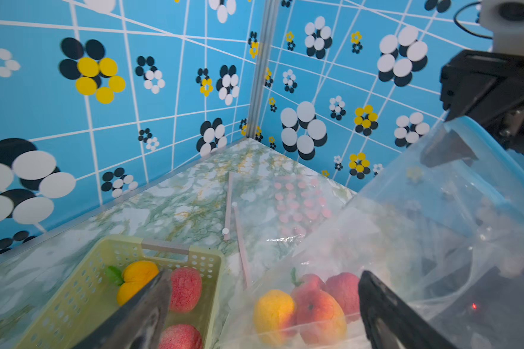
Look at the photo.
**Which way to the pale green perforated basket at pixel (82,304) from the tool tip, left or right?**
To bring the tool in line with the pale green perforated basket, nudge it left.

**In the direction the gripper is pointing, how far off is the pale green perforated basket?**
Projected onto the approach axis, the distance from the fingertips to the pale green perforated basket comes to 125 mm.

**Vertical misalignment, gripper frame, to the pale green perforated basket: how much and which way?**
In the wrist camera image, the vertical offset of the pale green perforated basket from the gripper's pointing line is 228 mm down.

